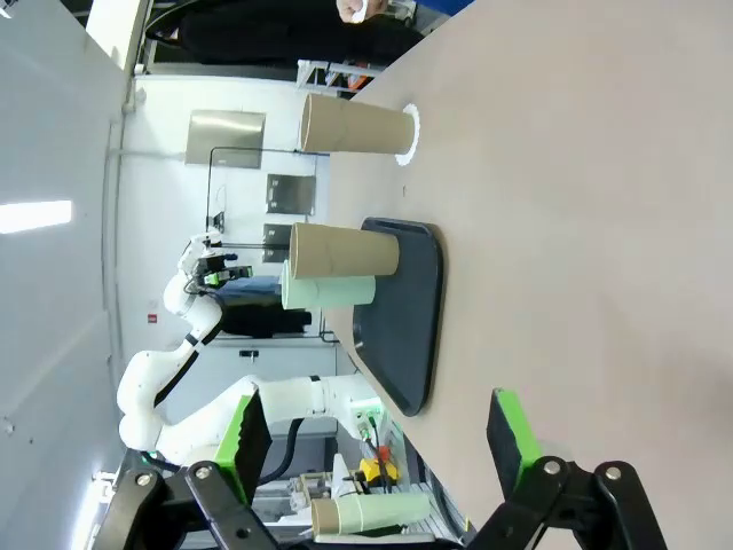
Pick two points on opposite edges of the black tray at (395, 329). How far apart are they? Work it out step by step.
True size ≈ 26.0 cm
Edge pixels: (389, 395), (406, 221)
Size in pixels = sqrt((406 - 389)^2 + (395 - 221)^2) = 175 px
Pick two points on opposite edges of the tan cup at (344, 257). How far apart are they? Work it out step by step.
True size ≈ 7.1 cm
Edge pixels: (344, 228), (344, 276)
Size in pixels = 276 - 228 = 48 px
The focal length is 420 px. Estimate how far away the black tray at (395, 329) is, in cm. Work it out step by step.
Distance = focal length * true size / size in pixels = 420 * 26.0 / 175 = 62.4 cm
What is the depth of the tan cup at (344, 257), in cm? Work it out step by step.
Distance = focal length * true size / size in pixels = 420 * 7.1 / 48 = 62.1 cm
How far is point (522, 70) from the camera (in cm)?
33.5
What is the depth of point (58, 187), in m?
2.335
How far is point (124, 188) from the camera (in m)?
3.624
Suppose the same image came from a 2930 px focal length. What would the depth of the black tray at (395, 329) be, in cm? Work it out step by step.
Distance = focal length * true size / size in pixels = 2930 * 26.0 / 175 = 435.3 cm
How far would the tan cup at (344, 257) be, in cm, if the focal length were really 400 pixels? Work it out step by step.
Distance = focal length * true size / size in pixels = 400 * 7.1 / 48 = 59.2 cm
